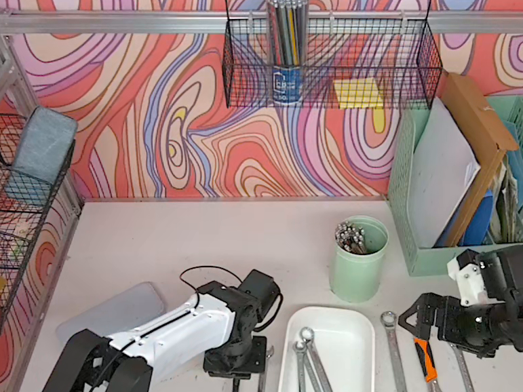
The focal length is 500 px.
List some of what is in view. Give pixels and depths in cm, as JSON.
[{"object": "drill bits in cup", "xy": [353, 239], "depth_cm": 92.1}, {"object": "grey sponge block", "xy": [47, 140], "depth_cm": 82.3}, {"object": "yellow sticky notes", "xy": [367, 93], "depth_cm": 93.1}, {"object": "green cup", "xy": [356, 275], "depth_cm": 98.4}, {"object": "brown cardboard folder", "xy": [488, 140], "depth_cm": 85.9}, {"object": "white paper folder", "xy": [446, 152], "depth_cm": 97.4}]
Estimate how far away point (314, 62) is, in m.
1.004
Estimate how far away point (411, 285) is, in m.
1.059
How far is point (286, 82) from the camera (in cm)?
83.2
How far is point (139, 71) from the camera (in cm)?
100.8
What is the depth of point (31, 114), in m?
0.816
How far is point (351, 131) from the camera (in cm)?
112.8
